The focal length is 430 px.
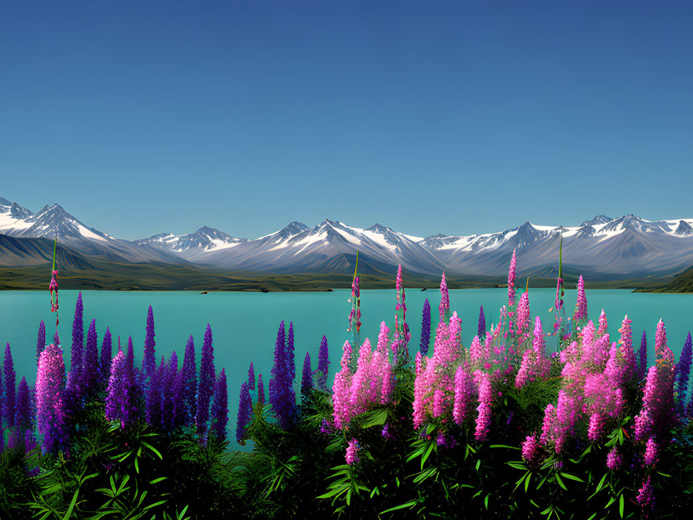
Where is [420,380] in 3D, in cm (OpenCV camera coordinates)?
(75, 126, 456)

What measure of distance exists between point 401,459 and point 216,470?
92.1 inches

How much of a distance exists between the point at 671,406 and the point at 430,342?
8889 millimetres

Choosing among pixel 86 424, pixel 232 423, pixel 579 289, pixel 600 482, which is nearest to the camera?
pixel 600 482

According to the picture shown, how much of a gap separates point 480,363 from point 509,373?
2.01ft

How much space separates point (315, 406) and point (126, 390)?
257cm

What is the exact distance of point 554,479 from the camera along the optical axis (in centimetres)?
422

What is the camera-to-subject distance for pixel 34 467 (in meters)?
4.86

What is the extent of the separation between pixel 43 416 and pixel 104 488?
1032mm

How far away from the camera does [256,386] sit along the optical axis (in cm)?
1273

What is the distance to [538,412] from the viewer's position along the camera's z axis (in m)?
4.76

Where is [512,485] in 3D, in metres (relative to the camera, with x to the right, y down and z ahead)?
(1.65, 2.26, 4.45)

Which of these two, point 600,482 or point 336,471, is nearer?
point 600,482

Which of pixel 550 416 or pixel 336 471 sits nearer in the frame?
pixel 550 416

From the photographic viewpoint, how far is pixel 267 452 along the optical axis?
532 cm

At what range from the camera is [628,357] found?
4545 mm

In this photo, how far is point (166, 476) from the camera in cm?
469

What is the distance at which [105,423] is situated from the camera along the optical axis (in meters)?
4.64

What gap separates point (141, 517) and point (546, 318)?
5.50 metres

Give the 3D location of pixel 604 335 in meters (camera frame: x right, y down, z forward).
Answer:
(2.75, 0.81, 4.85)

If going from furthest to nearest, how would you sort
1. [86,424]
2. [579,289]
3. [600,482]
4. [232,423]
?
[232,423]
[579,289]
[86,424]
[600,482]

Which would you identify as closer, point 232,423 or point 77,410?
point 77,410

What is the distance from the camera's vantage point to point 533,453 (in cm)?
423
